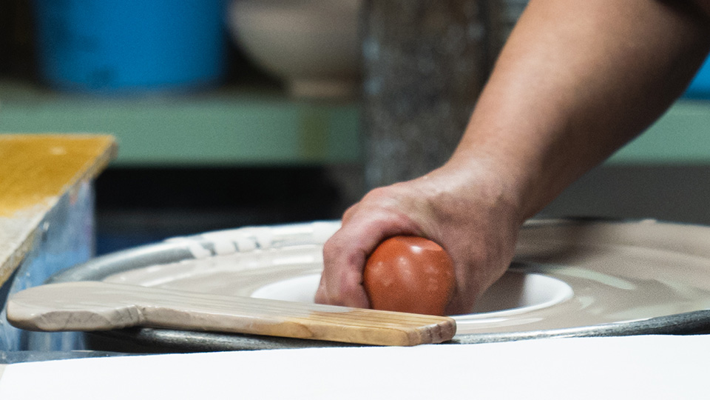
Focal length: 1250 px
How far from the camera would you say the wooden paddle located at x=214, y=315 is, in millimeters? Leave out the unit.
691

